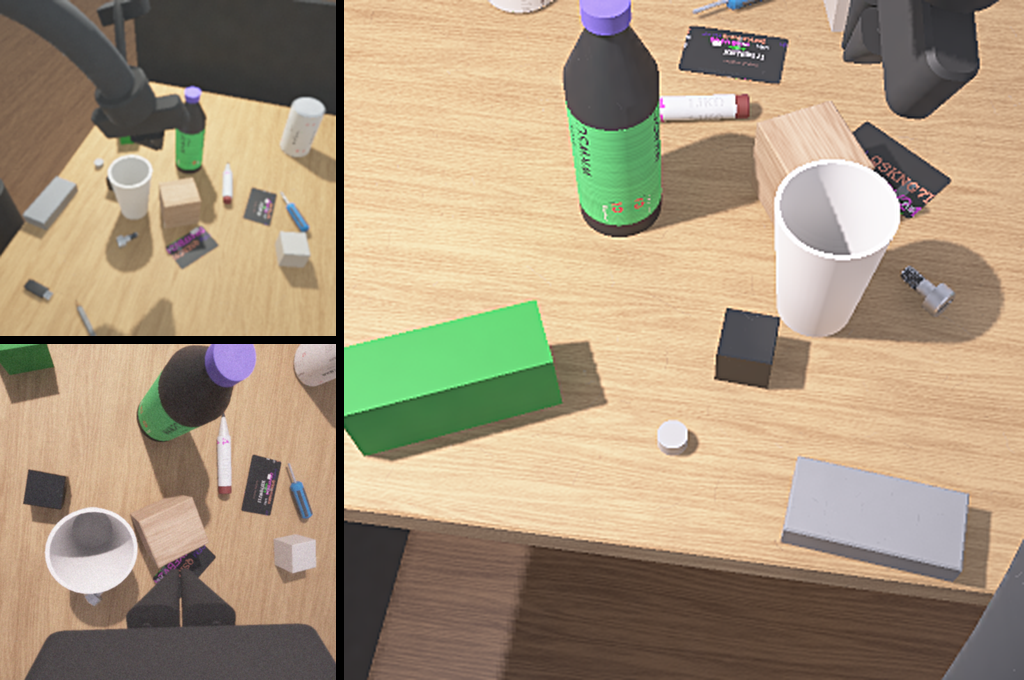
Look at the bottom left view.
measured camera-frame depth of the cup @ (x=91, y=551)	0.331 m
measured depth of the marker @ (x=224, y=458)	0.362 m
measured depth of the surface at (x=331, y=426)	0.426 m
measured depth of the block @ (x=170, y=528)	0.299 m
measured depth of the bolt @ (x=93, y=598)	0.333 m
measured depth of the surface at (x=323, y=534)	0.450 m
